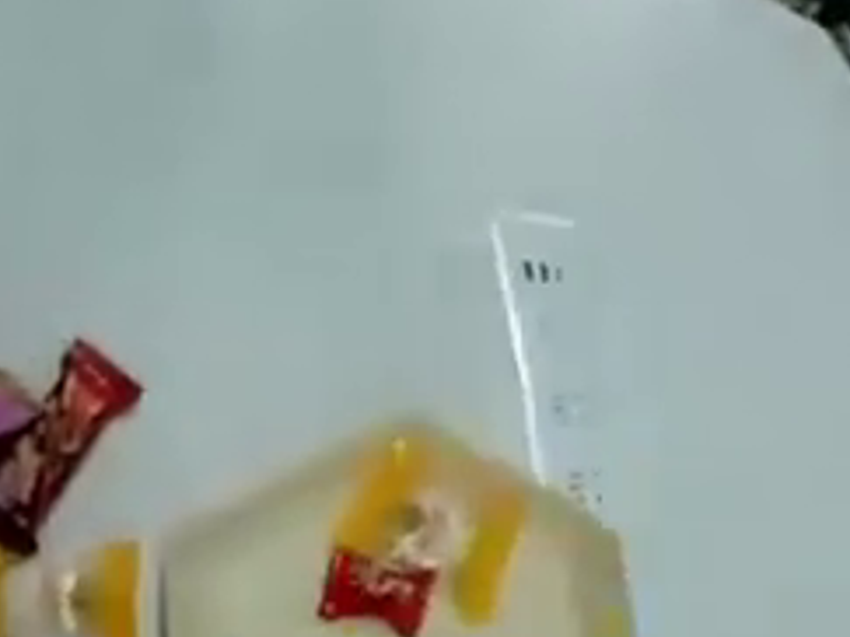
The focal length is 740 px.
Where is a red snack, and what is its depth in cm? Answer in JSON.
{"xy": [390, 593], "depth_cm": 28.9}
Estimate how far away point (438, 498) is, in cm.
30.6
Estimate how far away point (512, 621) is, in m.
0.304
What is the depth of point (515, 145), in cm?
46.6
